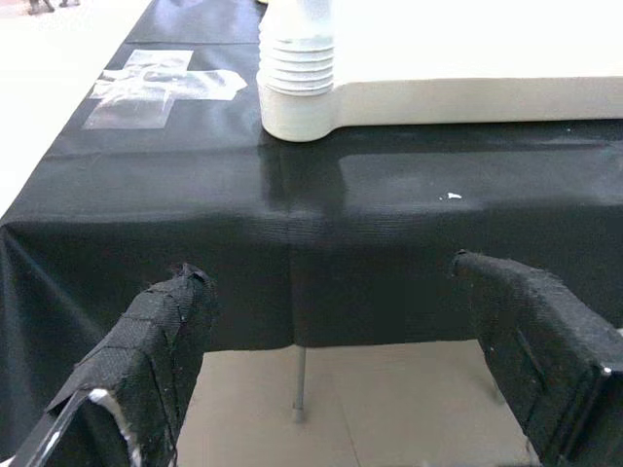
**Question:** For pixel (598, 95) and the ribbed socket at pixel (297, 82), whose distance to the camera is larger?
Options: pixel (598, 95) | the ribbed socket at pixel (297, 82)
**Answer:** pixel (598, 95)

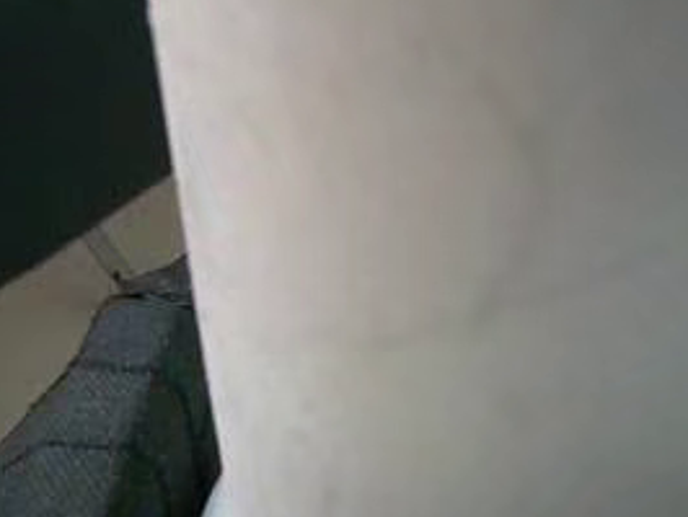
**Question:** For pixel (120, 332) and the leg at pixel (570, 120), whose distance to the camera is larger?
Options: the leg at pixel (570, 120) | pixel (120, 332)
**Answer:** pixel (120, 332)

